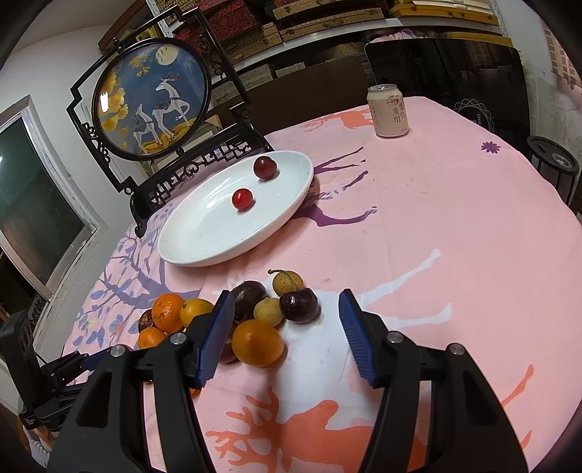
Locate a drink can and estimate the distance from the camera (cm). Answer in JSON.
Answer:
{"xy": [387, 111], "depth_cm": 29.8}

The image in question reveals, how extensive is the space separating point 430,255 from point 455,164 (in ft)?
0.52

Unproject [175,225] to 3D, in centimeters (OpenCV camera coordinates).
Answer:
(-19.2, -2.1, 34.7)

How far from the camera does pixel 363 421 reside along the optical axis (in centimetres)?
9.6

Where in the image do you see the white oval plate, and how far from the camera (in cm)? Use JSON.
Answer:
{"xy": [204, 237], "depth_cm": 31.3}

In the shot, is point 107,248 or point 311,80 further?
point 107,248

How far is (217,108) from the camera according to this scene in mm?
1080

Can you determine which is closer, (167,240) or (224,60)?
(167,240)

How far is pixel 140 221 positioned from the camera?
47.9 cm

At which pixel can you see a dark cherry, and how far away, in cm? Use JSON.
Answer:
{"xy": [299, 305], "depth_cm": 15.7}

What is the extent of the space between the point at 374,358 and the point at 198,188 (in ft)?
1.35

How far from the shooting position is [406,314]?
0.14 metres

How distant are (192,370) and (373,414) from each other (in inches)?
4.38

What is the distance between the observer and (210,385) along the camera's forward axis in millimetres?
151

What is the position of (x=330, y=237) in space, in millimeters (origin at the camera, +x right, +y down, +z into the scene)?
(43, 0, 226)

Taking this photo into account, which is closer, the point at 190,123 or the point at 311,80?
the point at 190,123

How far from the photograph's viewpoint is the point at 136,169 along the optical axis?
1.26 metres

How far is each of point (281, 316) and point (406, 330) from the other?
9.7 cm

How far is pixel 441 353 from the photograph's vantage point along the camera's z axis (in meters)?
0.07

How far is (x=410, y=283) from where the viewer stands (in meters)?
0.15
